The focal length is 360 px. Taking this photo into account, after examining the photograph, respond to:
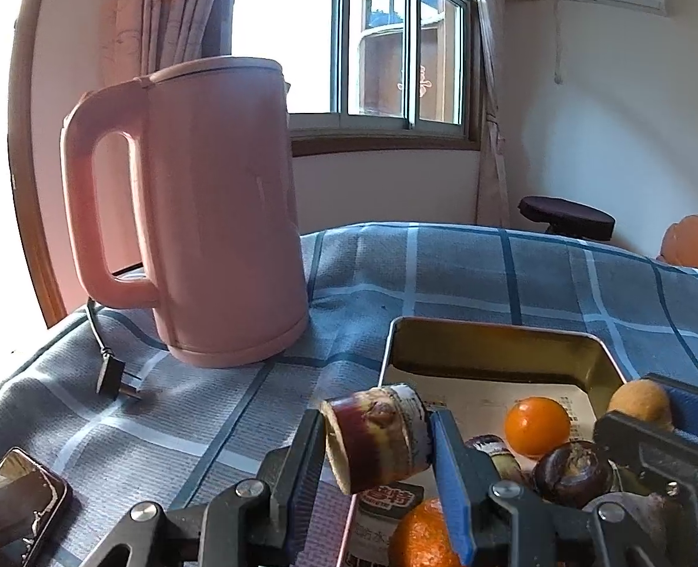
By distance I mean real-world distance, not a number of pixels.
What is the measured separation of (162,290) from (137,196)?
7.3cm

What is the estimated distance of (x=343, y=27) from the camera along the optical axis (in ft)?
4.000

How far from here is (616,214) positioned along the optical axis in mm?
1982

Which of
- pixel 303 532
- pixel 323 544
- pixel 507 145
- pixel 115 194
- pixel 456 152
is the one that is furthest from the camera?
pixel 507 145

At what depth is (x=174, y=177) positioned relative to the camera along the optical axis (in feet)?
0.716

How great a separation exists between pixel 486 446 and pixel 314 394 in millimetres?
125

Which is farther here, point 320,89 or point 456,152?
point 456,152

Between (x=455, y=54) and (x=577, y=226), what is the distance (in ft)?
4.390

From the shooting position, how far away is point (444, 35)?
6.076ft

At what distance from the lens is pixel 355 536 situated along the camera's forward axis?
0.426 ft

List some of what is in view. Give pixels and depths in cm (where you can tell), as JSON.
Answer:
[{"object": "blue checked tablecloth", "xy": [488, 274], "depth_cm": 34.9}, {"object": "dark water chestnut", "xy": [574, 474]}, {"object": "gold metal tray", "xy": [488, 330], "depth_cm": 22.9}, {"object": "pink kettle", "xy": [206, 204], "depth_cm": 23.2}]

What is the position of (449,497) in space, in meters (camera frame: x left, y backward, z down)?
(-0.025, -0.079, 0.054)

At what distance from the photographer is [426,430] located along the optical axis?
104 millimetres

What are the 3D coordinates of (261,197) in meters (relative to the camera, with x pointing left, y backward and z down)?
(0.064, -0.255, -0.064)

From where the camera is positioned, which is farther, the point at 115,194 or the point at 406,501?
the point at 115,194

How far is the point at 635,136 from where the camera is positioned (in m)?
1.705

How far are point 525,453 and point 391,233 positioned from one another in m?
0.276

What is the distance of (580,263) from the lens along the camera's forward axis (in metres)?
0.349
